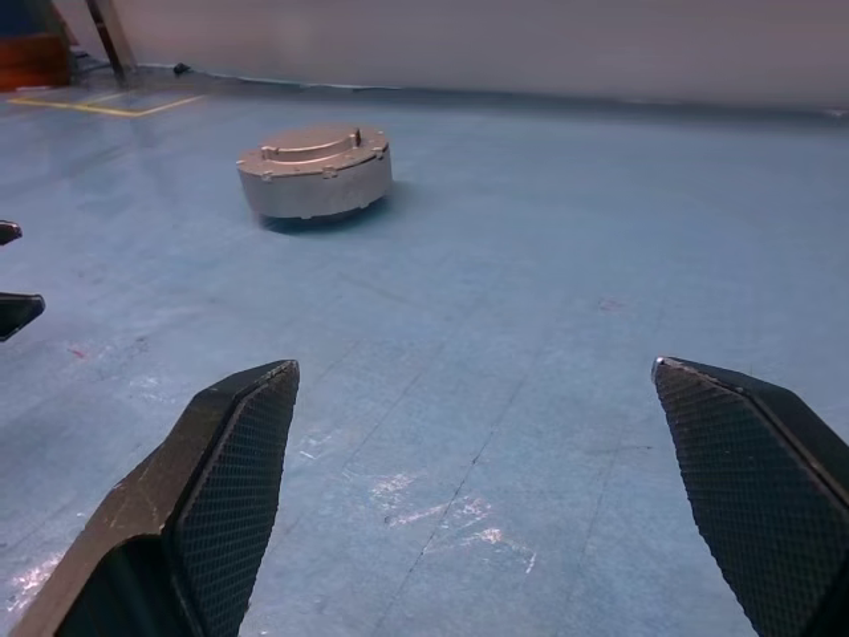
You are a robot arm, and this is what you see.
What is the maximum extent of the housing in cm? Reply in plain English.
Measured end to end, the housing is approximately 9.1 cm.
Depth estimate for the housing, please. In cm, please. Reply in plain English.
The housing appears at a camera distance of 29.8 cm.
